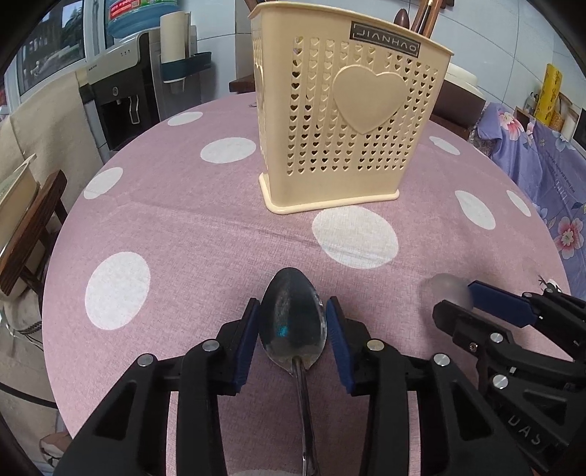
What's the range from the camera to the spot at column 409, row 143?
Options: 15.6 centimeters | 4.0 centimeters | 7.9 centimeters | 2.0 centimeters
15.6 centimeters
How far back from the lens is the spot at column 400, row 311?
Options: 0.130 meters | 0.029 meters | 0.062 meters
0.130 meters
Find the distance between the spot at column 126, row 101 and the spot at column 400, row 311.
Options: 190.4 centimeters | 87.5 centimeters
87.5 centimeters
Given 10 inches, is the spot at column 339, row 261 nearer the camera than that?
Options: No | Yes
Yes
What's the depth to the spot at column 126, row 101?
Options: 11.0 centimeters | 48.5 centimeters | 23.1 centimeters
48.5 centimeters
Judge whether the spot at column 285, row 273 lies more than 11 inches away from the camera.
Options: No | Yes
No
